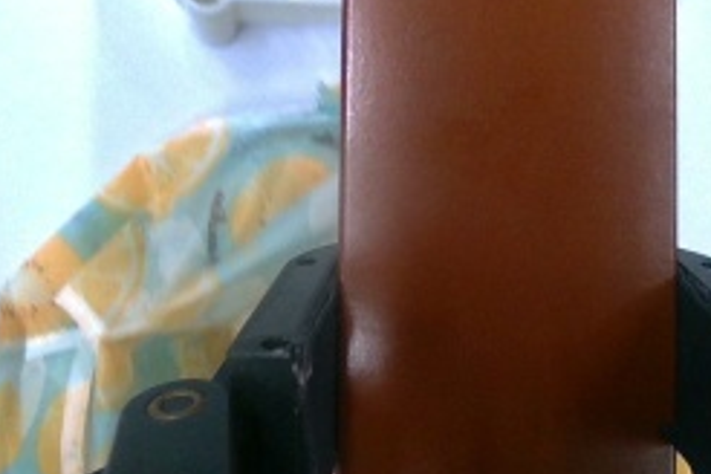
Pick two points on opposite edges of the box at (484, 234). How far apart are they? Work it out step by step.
True span ≈ 4.7 cm
Edges: (342, 234), (674, 234)
Apparent span = 674 − 342 = 332 px
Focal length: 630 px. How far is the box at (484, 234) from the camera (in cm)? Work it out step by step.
Distance from the camera = focal length × true span ÷ apparent span = 630 × 4.7 ÷ 332 = 8.9 cm
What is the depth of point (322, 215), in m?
0.164
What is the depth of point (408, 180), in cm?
8.7
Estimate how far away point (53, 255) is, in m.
0.214
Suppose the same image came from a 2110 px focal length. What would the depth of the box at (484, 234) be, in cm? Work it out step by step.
Distance from the camera = focal length × true span ÷ apparent span = 2110 × 4.7 ÷ 332 = 29.9 cm
